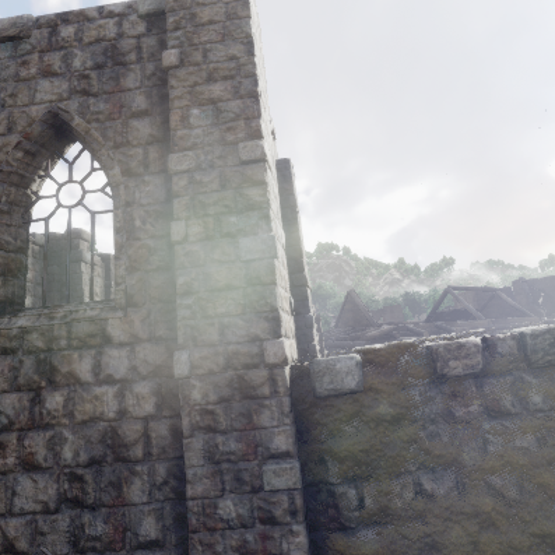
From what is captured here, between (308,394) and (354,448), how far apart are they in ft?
2.63

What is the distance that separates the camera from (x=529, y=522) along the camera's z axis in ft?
16.8

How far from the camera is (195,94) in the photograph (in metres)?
6.20

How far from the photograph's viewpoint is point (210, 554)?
17.0ft

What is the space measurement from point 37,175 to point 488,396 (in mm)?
7148

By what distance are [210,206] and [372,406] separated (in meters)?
3.24

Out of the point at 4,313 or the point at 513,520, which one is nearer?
the point at 513,520

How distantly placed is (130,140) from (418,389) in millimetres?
5258

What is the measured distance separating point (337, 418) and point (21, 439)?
4000 mm

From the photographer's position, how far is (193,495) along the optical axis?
17.3ft

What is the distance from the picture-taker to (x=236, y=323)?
219 inches

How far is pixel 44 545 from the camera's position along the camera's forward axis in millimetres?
5669

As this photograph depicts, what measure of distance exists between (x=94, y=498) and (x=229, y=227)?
3.68 metres

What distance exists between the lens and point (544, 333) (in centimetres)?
535

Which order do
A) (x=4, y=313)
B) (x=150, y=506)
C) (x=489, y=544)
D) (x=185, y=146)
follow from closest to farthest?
(x=489, y=544) < (x=150, y=506) < (x=185, y=146) < (x=4, y=313)

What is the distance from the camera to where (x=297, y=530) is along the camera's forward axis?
511cm

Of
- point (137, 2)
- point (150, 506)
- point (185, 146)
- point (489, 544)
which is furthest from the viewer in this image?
point (137, 2)

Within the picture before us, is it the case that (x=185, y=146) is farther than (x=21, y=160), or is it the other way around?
(x=21, y=160)

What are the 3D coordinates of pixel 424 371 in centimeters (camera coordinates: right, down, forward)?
(178, 111, 550)

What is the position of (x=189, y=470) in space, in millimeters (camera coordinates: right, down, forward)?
(-1003, 2176, 5334)

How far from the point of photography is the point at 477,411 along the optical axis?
538cm

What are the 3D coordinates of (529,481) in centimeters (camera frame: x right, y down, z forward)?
(284, 228, 518)

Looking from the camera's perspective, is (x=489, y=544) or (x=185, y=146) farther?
(x=185, y=146)
